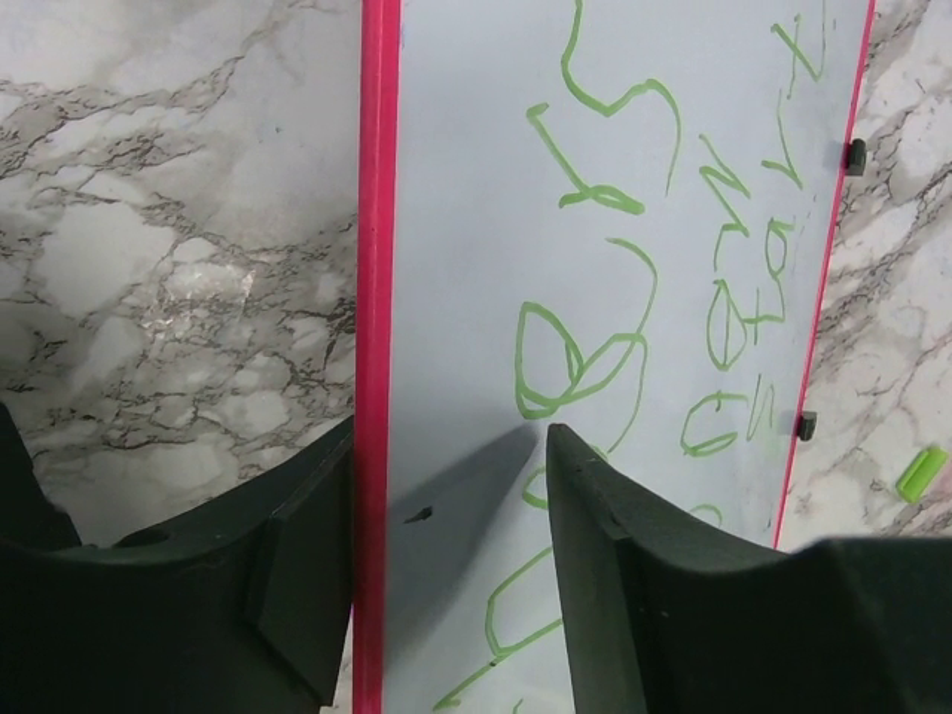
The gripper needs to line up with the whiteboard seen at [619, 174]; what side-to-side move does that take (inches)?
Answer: 1.8 in right
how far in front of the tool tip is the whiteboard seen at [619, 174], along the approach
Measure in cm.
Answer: ~6.2 cm
